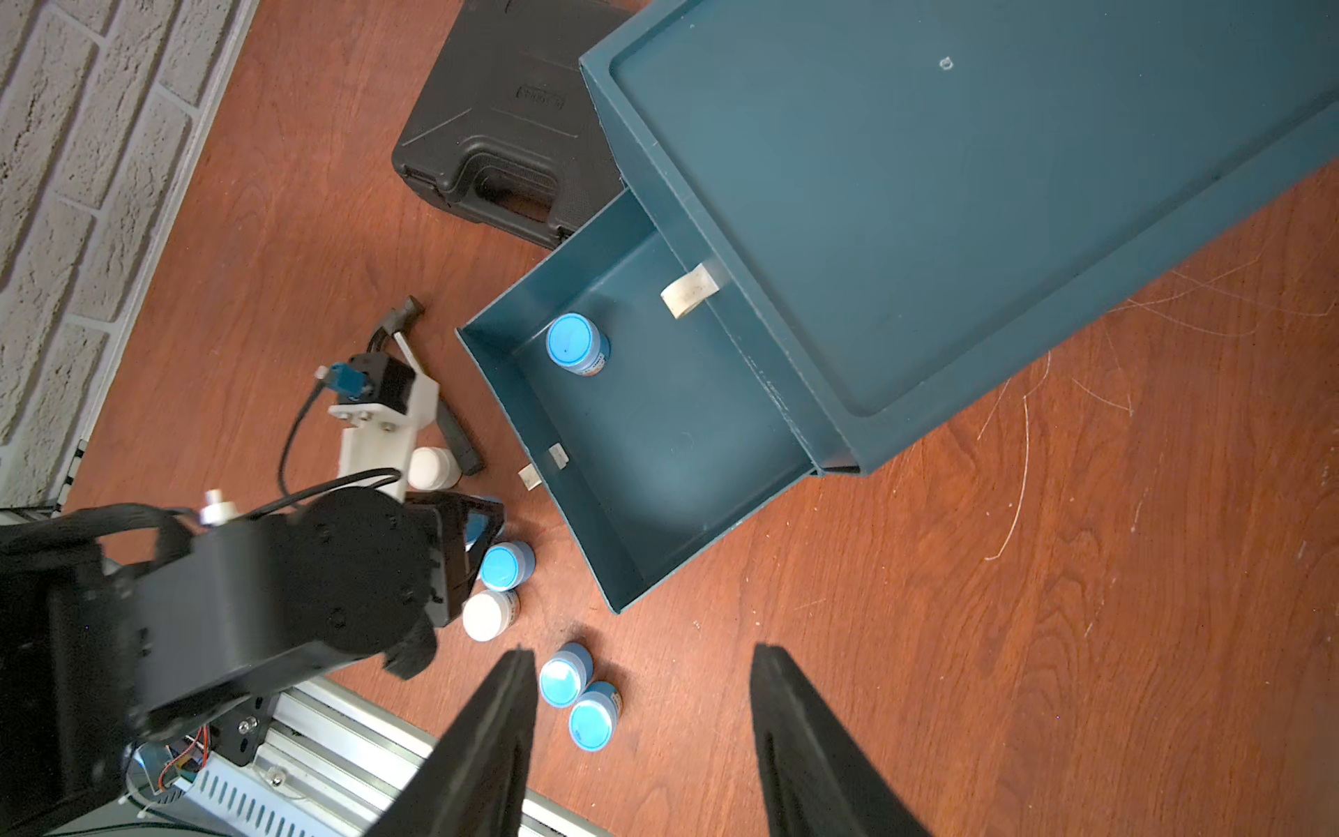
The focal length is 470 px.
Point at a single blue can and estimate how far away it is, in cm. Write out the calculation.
Position in the image: (576, 344)
Endpoints: (549, 328), (606, 362)
Apparent size = √((606 − 549)² + (362 − 328)²) = 66 px
Real size ≈ 4.4 cm
Depth = focal length × real size ÷ apparent size = 470 × 4.4 ÷ 66 = 31.3 cm
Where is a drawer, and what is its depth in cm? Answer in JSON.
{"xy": [688, 449], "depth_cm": 33.0}
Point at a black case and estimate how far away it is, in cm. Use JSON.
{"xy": [506, 130], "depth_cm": 37.4}
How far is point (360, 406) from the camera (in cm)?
31.6
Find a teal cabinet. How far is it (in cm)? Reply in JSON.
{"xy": [942, 181], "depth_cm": 16.0}
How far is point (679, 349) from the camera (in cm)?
33.9
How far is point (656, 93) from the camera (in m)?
0.18
